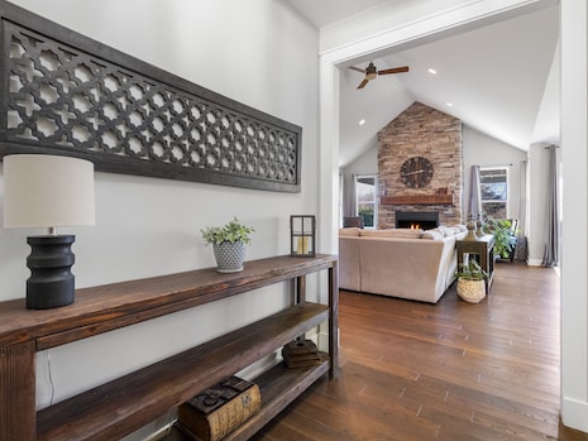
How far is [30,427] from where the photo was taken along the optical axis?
2.73ft

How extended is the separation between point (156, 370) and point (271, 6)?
7.74 ft

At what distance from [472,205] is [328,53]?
6.85 metres

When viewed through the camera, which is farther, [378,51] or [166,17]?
[378,51]

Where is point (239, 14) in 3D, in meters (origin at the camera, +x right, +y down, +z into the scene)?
(-0.35, -1.30, 1.98)

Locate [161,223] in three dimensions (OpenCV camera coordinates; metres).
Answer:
(-0.65, 0.01, 1.54)

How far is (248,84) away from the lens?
2051 millimetres

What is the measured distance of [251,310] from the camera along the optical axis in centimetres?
210

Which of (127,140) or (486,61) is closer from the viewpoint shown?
(127,140)

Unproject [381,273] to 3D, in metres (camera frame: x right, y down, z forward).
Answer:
(1.10, 0.67, 4.26)

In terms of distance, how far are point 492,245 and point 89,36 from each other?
18.4ft

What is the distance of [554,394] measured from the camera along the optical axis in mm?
2136

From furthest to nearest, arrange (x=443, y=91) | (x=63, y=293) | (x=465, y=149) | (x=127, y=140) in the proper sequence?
(x=465, y=149), (x=443, y=91), (x=127, y=140), (x=63, y=293)

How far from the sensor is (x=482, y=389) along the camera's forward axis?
2180mm

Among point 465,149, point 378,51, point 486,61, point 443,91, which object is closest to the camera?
point 378,51

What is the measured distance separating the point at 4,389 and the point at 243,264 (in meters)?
1.14

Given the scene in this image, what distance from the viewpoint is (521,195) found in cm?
783

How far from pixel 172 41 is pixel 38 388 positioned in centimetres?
162

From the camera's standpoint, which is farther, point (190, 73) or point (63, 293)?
point (190, 73)

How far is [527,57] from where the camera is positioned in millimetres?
3585

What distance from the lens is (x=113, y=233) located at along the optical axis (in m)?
1.34

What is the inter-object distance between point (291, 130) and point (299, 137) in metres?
0.10

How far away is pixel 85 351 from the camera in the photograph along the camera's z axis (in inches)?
50.2
